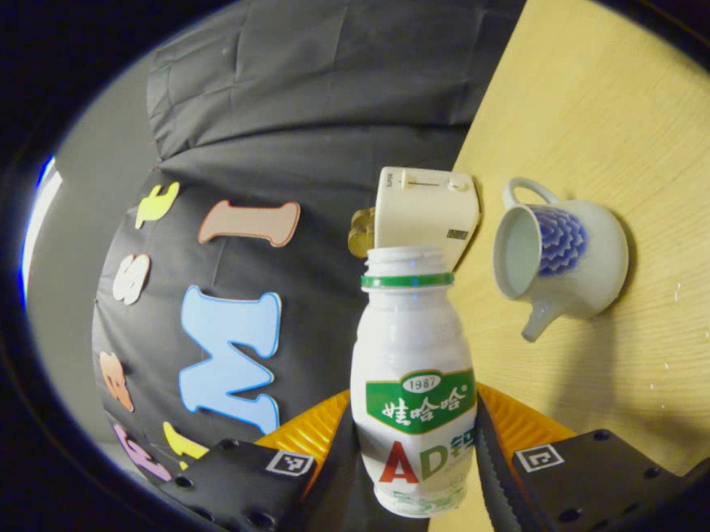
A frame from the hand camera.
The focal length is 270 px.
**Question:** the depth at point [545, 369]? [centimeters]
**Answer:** 15.2 centimeters

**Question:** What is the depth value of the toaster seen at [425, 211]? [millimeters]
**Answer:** 321 millimeters

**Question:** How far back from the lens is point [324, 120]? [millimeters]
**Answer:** 540 millimeters

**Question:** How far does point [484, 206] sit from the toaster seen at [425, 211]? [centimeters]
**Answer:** 8.8 centimeters

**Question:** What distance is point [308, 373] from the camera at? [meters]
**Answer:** 0.461 meters

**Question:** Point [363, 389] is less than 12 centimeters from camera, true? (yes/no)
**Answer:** Yes

